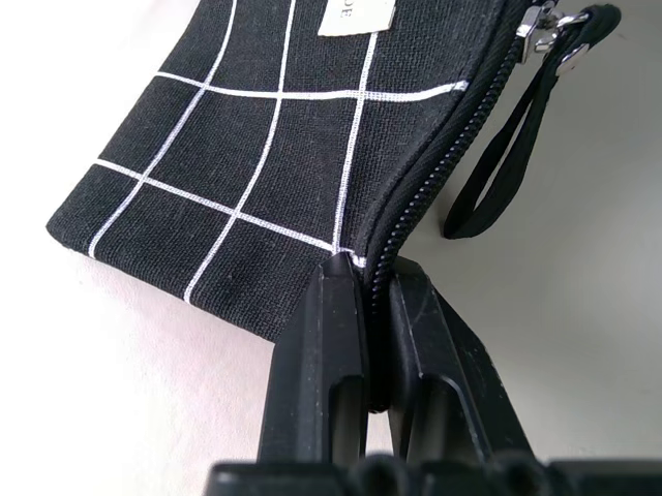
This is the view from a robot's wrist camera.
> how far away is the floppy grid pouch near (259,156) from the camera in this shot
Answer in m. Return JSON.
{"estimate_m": 0.134}
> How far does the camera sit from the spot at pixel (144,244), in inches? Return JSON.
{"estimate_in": 5.2}
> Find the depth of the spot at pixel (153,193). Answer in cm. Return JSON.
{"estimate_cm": 13.9}
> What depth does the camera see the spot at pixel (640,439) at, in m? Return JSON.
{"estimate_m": 0.109}
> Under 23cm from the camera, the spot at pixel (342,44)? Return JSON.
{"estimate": true}
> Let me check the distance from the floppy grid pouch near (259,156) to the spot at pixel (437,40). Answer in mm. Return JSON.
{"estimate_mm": 64}
